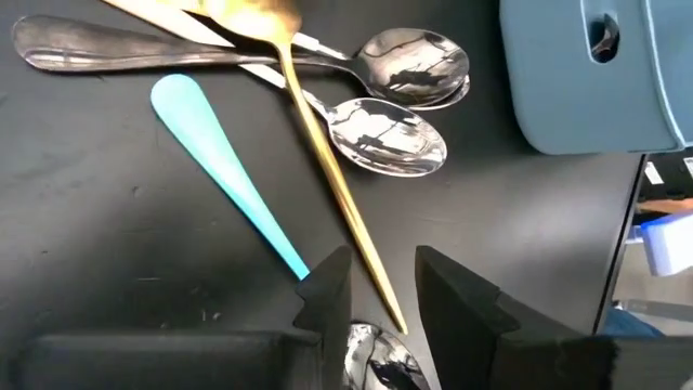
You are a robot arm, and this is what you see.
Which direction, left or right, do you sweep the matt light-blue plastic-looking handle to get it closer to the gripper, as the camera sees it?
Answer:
Right
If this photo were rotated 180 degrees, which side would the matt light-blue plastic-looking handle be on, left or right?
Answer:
Right
